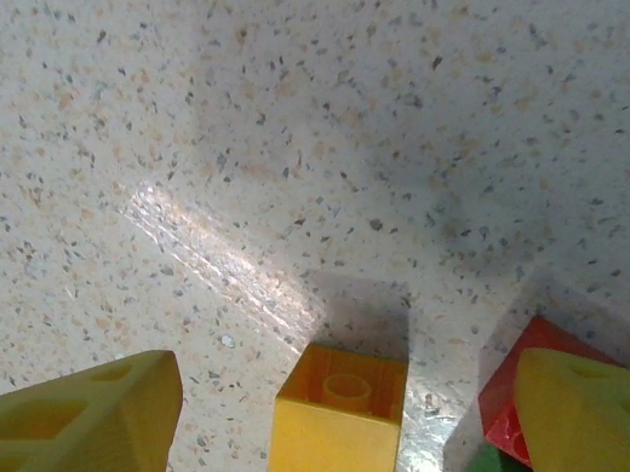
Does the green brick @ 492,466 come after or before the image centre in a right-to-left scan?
before

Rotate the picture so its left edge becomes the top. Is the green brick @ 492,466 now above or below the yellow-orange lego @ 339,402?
below

